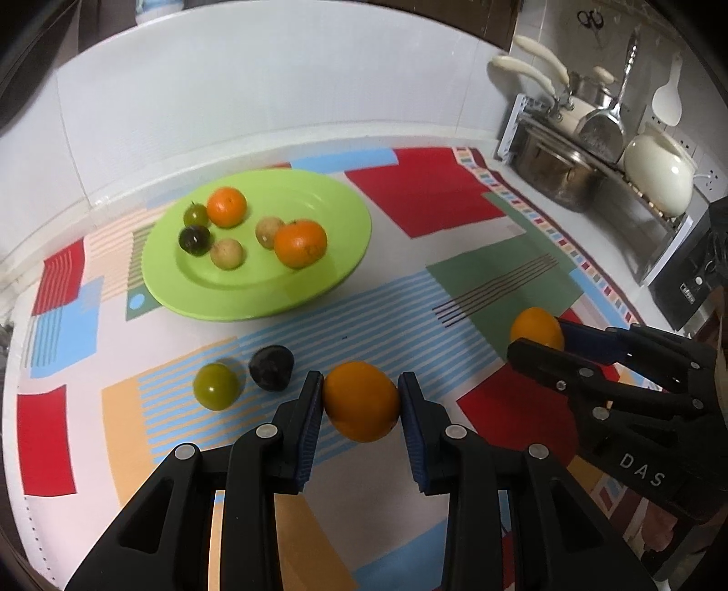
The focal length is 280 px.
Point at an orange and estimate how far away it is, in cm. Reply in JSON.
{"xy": [360, 397], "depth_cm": 10.1}
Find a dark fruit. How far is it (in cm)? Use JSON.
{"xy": [271, 366], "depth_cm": 15.1}
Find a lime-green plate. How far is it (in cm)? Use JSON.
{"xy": [183, 282], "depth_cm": 19.0}
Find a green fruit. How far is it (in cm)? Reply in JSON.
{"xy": [216, 386], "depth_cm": 13.8}
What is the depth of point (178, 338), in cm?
17.4
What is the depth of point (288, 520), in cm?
11.6
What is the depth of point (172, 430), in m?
0.14
